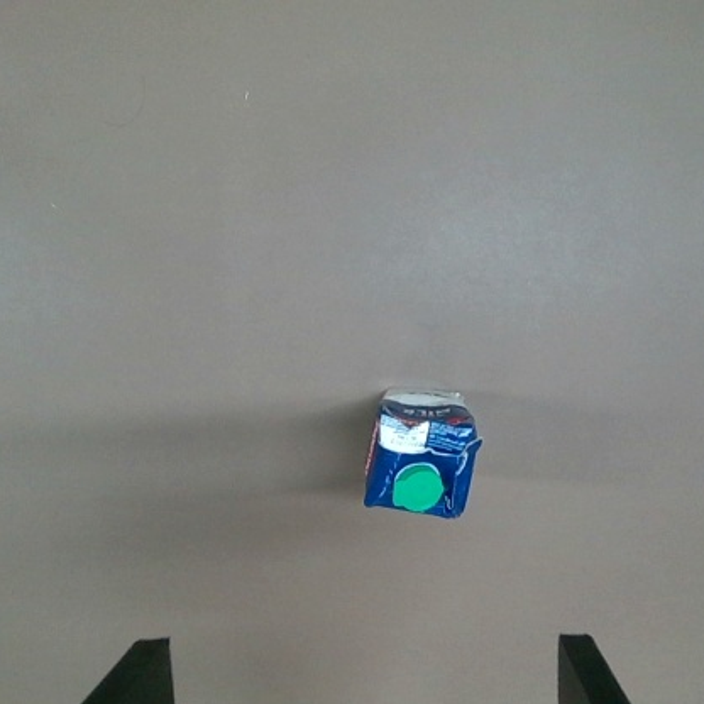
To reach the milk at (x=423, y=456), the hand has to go right.
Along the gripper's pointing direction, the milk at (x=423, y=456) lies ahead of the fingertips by 27.0cm.
